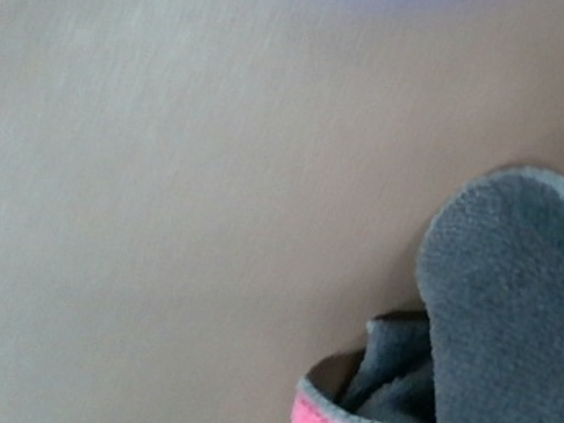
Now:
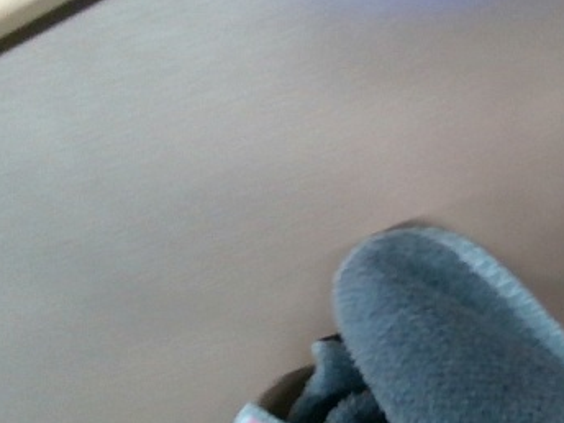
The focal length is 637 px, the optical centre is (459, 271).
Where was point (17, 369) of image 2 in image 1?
[272, 39]
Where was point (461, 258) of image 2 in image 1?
moved
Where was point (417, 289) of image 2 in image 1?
moved
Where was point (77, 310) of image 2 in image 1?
out of view
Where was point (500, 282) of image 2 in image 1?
moved
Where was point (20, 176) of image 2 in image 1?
out of view
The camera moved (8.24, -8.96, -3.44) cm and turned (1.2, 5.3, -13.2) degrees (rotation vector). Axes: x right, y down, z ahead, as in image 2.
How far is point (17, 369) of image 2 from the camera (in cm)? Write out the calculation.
In image 1: (272, 39)
Lens distortion: too large to triangulate
Depth by eye ≈ 18.0 cm
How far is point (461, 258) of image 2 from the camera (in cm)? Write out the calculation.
In image 1: it moved, so can't triangulate
Depth by eye ≈ 15.9 cm
